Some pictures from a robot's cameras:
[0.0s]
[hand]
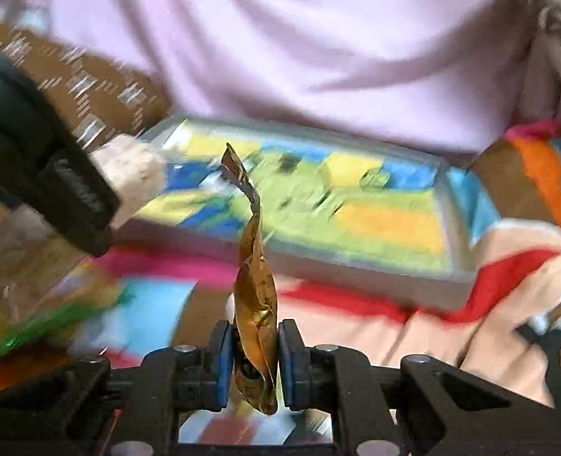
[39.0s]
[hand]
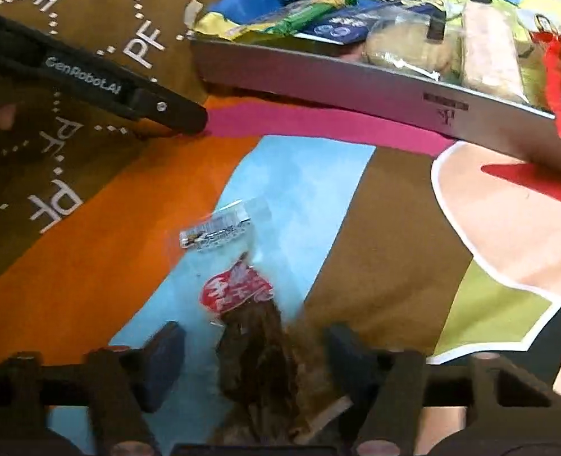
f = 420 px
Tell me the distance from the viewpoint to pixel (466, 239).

Roughly 18.5 centimetres.

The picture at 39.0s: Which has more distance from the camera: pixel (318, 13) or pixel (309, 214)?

Pixel (318, 13).

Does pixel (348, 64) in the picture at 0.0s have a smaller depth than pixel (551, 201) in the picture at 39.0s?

No.

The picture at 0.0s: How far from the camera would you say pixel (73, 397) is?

Roughly 6.8 centimetres.

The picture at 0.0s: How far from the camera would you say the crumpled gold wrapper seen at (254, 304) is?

Roughly 12.7 centimetres.

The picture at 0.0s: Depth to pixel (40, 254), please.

Roughly 17.3 centimetres.

